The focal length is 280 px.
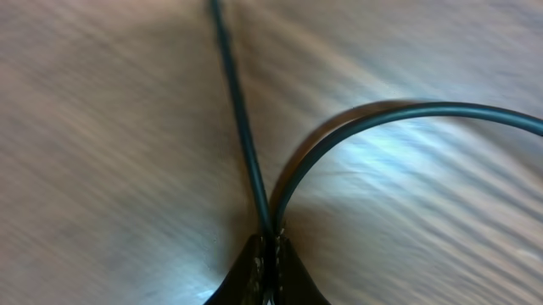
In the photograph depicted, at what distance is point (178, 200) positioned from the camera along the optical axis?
0.10 metres

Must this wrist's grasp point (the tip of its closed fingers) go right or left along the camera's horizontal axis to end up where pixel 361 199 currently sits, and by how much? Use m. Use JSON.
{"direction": "right", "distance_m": 0.031}

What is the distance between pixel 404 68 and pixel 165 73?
80 mm

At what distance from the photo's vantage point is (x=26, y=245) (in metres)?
0.10

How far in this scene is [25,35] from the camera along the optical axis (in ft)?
0.32

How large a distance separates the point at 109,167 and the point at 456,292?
13.2 centimetres

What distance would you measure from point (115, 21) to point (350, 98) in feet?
0.28

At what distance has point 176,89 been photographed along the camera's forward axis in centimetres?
9.5

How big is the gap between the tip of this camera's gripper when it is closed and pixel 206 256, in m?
0.02

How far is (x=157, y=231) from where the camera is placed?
0.10 meters

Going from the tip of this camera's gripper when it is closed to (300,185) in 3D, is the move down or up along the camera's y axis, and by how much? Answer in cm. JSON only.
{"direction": "up", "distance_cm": 2.3}

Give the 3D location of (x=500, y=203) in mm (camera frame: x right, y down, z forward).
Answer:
(77, 17, 92)

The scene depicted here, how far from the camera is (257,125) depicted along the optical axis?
9.4 centimetres

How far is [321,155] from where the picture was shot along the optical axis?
3.67 inches

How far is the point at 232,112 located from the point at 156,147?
30 mm

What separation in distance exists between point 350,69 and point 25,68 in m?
0.11

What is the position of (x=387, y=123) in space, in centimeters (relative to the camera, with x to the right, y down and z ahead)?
(3.8, -1.0, 9.1)

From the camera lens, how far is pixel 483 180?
9.1 cm

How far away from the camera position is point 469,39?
0.09 metres

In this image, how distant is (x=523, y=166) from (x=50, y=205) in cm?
16.8

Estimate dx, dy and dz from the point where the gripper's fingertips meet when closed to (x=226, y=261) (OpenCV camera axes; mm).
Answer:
(-16, 6, 5)

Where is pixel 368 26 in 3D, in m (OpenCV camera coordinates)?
(0.031, -0.041, 0.089)
